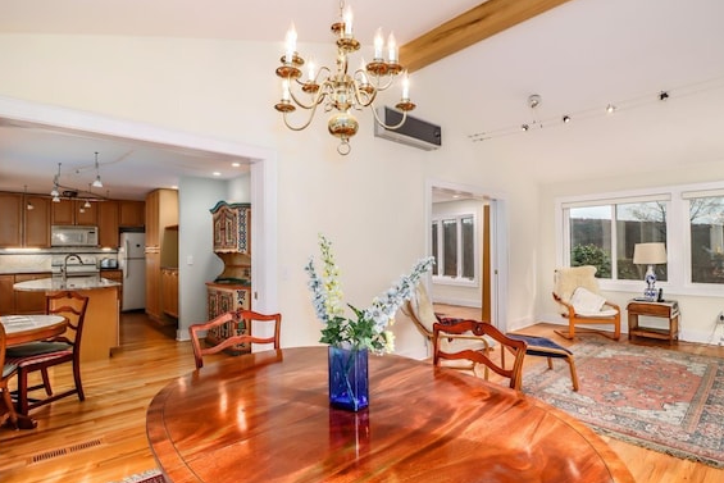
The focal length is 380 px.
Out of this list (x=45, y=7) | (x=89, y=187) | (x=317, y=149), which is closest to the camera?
(x=45, y=7)

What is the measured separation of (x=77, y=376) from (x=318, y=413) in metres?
3.03

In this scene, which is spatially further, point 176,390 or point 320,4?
point 320,4

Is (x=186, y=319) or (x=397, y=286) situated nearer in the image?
(x=397, y=286)

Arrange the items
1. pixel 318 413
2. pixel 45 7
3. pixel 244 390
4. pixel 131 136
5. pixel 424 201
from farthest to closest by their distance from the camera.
pixel 424 201 > pixel 131 136 > pixel 45 7 > pixel 244 390 > pixel 318 413

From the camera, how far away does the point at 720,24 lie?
2883mm

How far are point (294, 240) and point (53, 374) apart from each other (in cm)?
303

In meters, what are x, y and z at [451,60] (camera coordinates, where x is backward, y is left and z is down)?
(-3.78, -0.89, -1.78)

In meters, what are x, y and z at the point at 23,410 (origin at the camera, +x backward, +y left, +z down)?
(-2.81, 2.40, 1.21)

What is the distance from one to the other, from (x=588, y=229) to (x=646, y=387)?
134 inches

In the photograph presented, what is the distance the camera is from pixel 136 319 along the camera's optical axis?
7124 mm

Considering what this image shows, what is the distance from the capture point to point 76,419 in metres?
2.93

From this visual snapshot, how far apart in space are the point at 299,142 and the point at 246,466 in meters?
2.72

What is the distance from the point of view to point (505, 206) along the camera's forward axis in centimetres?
564

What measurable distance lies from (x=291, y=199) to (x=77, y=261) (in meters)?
6.43

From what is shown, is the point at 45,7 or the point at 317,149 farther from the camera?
the point at 317,149

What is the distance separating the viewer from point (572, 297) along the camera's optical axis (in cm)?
554

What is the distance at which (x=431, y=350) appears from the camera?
4.31 metres

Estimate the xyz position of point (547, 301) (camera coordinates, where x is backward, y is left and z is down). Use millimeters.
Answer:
(-6396, -3196, 1038)

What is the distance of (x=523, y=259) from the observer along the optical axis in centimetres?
603

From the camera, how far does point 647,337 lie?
5111 mm

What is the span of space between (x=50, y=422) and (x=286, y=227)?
2233mm

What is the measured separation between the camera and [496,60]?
3.73m
